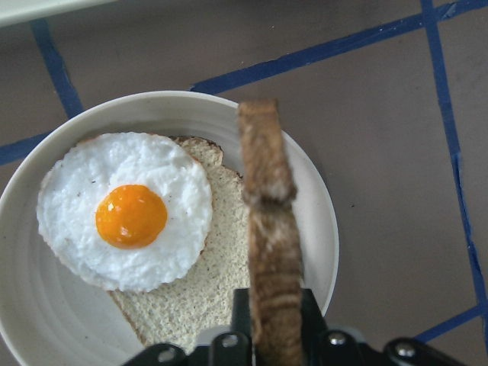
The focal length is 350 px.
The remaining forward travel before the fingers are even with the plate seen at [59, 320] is 1.8 inches.
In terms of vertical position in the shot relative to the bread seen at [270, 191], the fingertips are further down.
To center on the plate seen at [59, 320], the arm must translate left.
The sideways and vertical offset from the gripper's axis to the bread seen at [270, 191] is 0.1 inches left and 2.4 inches up.
